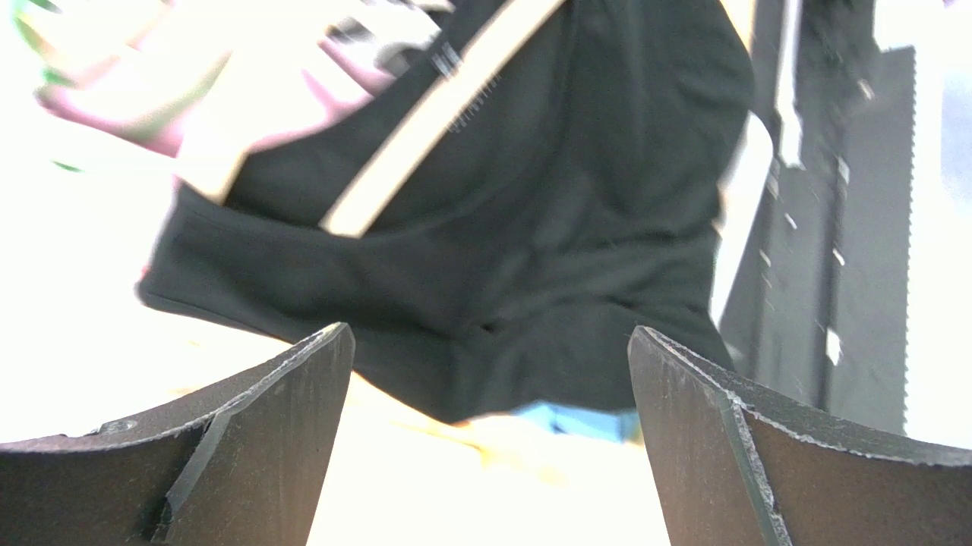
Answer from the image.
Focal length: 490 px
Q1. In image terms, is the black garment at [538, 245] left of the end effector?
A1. no

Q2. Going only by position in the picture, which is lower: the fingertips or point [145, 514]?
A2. point [145, 514]

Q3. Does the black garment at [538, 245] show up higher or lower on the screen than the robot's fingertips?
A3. higher

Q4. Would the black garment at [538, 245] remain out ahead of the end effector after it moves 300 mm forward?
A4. no

